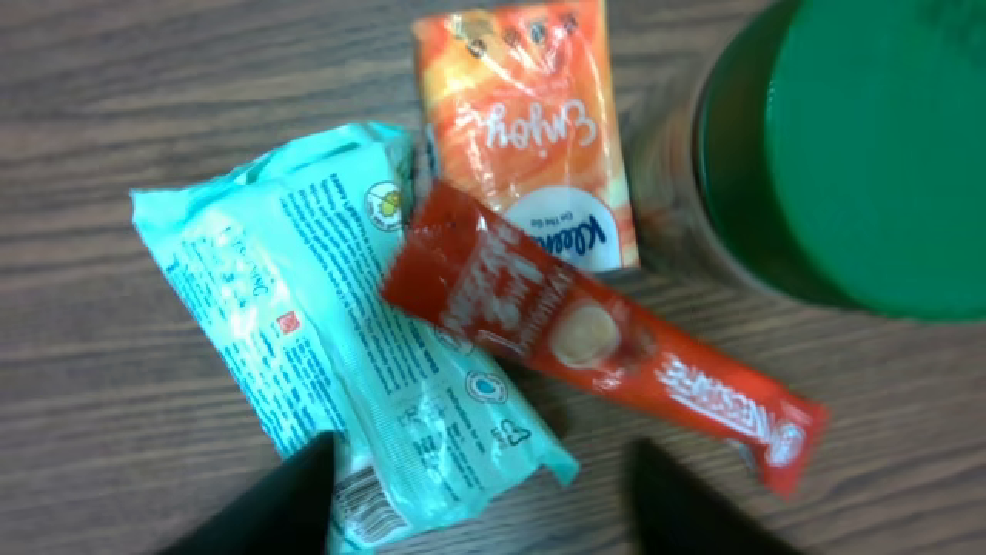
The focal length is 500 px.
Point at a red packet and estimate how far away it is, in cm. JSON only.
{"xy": [473, 278], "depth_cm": 12.2}
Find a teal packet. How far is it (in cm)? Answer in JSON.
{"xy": [271, 239], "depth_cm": 13.1}
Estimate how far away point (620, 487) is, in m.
0.170
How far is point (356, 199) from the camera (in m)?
0.129
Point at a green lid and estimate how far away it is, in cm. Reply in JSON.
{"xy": [843, 114], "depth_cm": 8.3}
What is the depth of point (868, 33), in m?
0.081
